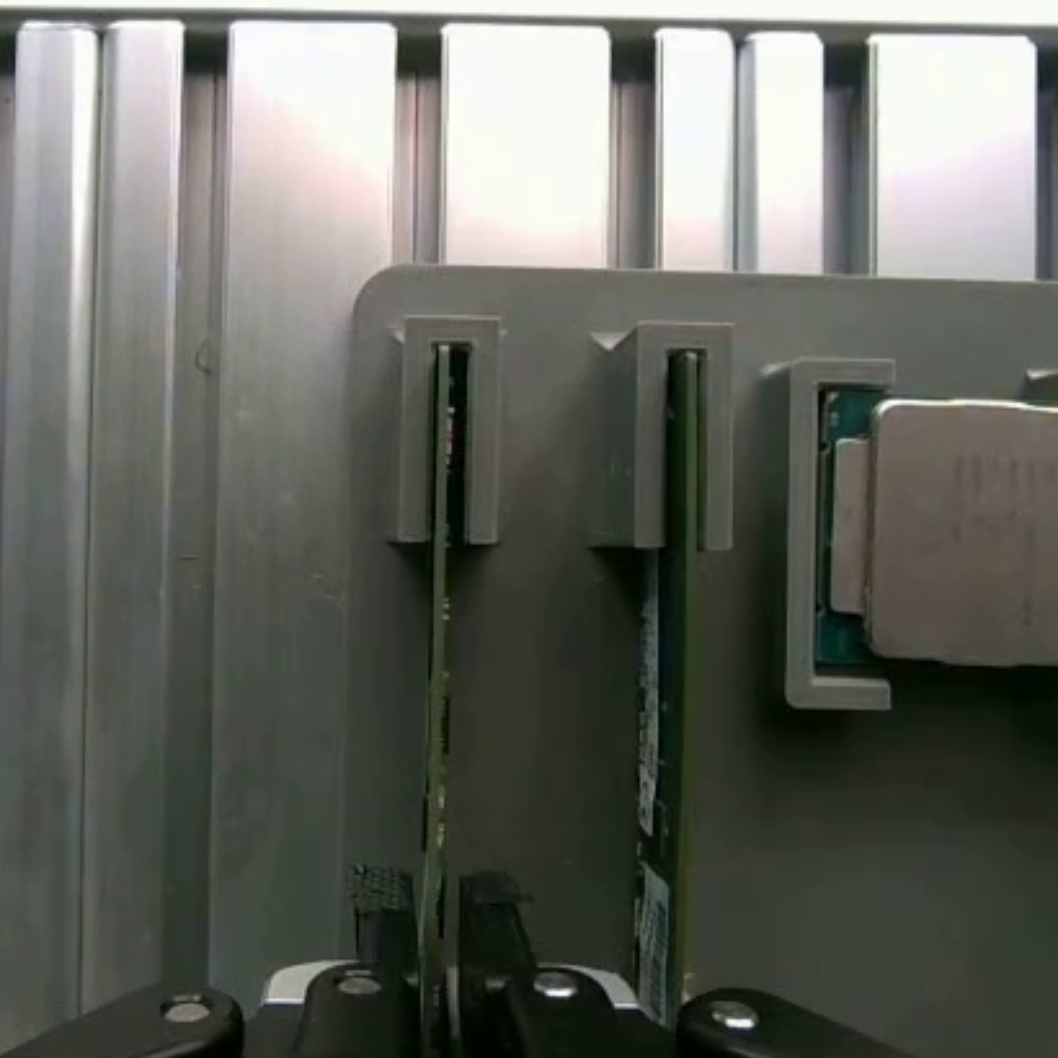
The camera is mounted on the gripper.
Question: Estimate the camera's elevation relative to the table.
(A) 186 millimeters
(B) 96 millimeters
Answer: A

